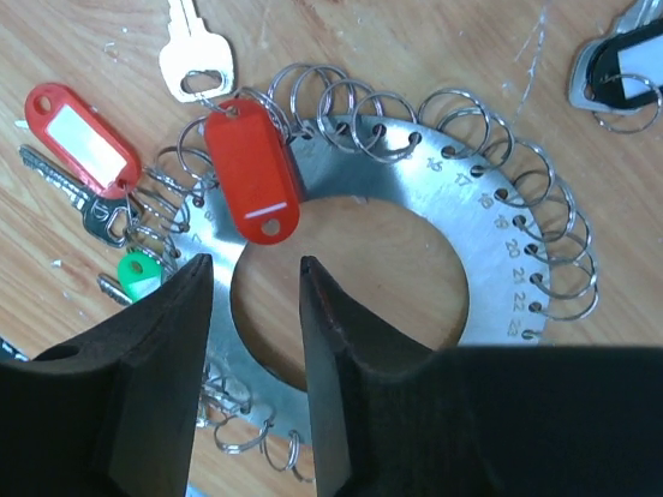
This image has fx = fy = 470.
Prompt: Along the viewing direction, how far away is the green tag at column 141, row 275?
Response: 182 mm.

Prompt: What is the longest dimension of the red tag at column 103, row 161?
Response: 49 mm.

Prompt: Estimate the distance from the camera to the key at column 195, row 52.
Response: 151 mm.

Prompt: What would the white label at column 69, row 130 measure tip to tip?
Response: 30 mm.

